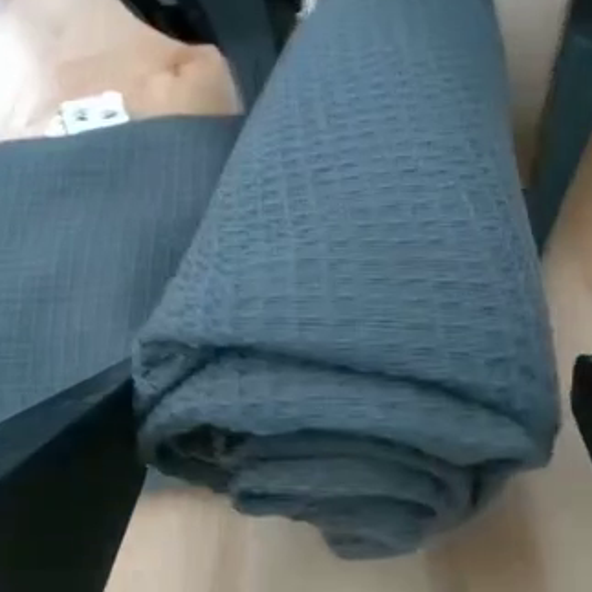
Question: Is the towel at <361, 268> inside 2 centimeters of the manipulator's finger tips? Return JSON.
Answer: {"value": false}

